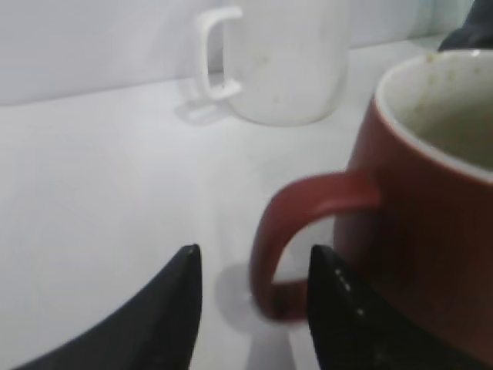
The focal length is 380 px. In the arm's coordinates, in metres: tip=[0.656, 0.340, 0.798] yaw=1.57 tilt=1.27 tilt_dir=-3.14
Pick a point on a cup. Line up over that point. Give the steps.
Cup: pixel (411, 204)
Spot straight below the gripper: (255, 286)
Gap right in the picture ≈ 0.041 m
Gap up in the picture ≈ 0.001 m
Picture right, in the arm's axes = (cos(yaw), sin(yaw)) = (cos(1.57), sin(1.57)) = (0.001, 1.000)
Picture up, in the arm's axes = (-sin(yaw), cos(yaw)) = (-1.000, 0.001)
Move = gap right * picture right + gap up * picture up = 0.041 * (0.001, 1.000) + 0.001 * (-1.000, 0.001) = (-0.001, 0.041) m
Goal = tip + move = (0.656, 0.340) + (-0.001, 0.041) = (0.655, 0.381) m
Distance to move = sqrt((-0.001)^2 + 0.041^2) = 0.041 m
Lined up to begin with (within 0.02 m)? 0.041 >= 0.02, so no
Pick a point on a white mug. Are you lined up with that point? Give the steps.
White mug: pixel (286, 46)
Spot straight below the gripper: (255, 286)
Gap right in the picture ≈ 0.021 m
Gap up in the picture ≈ 0.154 m
Picture right, in the arm's axes = (cos(yaw), sin(yaw)) = (cos(1.57), sin(1.57)) = (0.001, 1.000)
Picture up, in the arm's axes = (-sin(yaw), cos(yaw)) = (-1.000, 0.001)
Move = gap right * picture right + gap up * picture up = 0.021 * (0.001, 1.000) + 0.154 * (-1.000, 0.001) = (-0.154, 0.021) m
Goal = tip + move = (0.656, 0.340) + (-0.154, 0.021) = (0.502, 0.361) m
Distance to move = sqrt((-0.154)^2 + 0.021^2) = 0.155 m
Lined up (within 0.02 m)? 0.155 >= 0.02, so no
